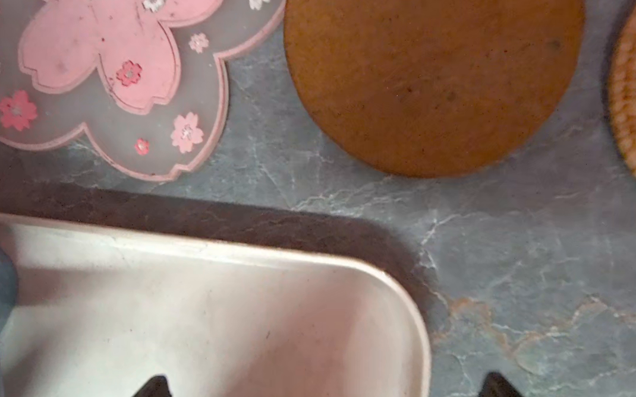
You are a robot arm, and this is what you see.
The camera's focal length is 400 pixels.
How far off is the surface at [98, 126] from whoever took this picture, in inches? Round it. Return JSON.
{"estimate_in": 7}

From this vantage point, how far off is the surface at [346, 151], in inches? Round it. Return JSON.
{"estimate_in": 6}

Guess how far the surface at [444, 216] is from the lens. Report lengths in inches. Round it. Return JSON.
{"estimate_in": 6}

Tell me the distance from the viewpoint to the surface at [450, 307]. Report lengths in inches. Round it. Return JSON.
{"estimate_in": 6}

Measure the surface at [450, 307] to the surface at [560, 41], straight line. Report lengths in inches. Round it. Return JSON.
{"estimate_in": 4}

